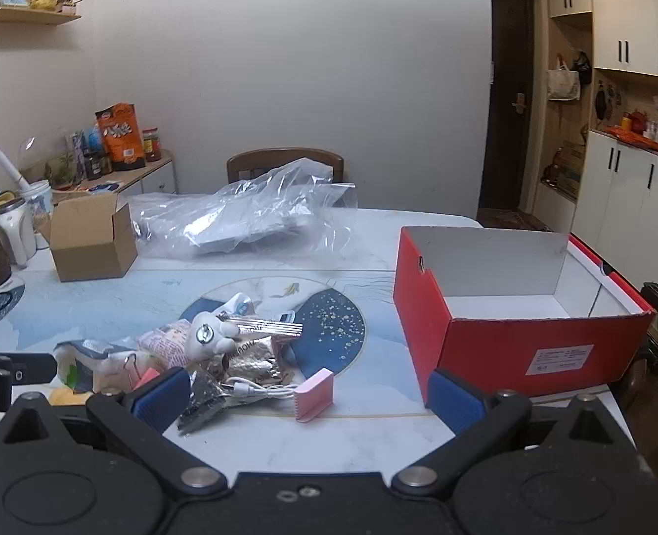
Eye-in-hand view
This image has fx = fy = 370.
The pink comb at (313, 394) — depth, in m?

0.310 m

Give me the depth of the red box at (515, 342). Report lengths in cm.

30.4 cm

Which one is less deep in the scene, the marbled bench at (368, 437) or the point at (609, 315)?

the marbled bench at (368, 437)

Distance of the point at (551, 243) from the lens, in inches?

18.4 in

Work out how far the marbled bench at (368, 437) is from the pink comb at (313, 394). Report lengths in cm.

6.5 cm

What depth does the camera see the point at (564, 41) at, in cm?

176.4 cm

